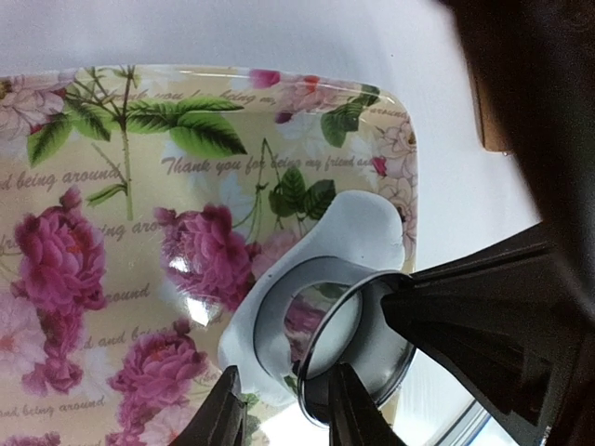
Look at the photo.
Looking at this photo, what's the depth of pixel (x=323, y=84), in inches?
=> 4.0
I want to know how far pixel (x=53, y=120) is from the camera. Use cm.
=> 7.1
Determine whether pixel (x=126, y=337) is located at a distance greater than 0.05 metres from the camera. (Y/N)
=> Y.
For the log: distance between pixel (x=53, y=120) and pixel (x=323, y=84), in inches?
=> 3.4
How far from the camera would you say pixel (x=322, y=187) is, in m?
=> 0.122
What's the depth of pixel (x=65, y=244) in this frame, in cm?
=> 7.6
